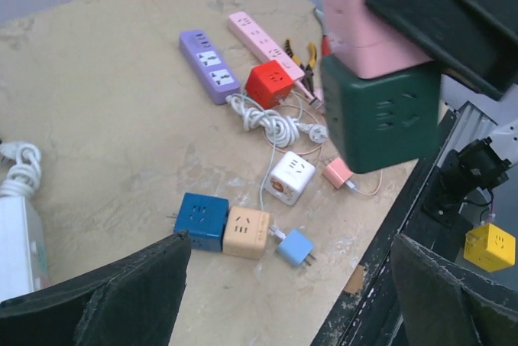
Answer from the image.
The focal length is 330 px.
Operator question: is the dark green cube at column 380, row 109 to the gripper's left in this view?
no
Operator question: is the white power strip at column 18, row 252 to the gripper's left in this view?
yes
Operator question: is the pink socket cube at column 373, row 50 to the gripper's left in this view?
no
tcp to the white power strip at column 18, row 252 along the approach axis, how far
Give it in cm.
approx. 9.2 cm
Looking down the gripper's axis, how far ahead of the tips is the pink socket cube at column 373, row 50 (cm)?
approx. 6.5 cm
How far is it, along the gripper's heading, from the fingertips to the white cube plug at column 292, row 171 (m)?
approx. 0.277 m
